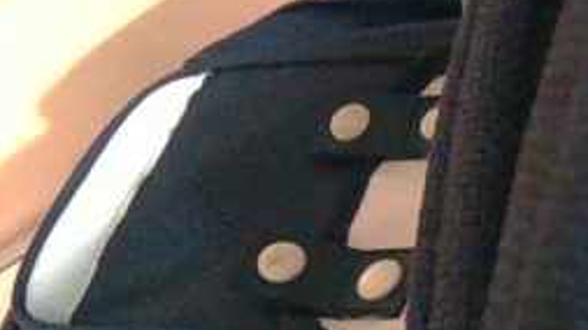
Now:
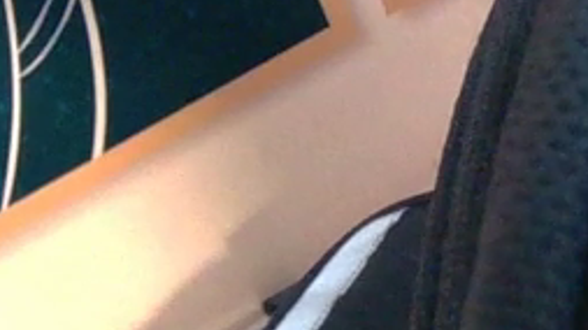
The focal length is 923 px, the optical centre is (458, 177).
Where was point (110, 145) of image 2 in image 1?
out of view
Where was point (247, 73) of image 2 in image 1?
out of view
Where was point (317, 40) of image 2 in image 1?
out of view
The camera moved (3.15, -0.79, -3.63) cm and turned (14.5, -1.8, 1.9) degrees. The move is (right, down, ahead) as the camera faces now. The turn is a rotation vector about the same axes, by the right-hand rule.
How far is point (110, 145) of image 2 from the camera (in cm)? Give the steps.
In image 1: out of view, so can't triangulate
Depth by eye ~ 43.6 cm
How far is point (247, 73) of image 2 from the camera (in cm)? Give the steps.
In image 1: out of view, so can't triangulate
Depth by eye ~ 45.9 cm
